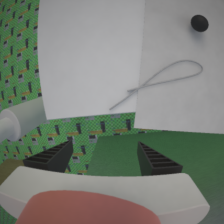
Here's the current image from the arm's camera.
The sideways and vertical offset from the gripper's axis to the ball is 175 mm right and 207 mm up.
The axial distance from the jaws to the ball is 76 mm.
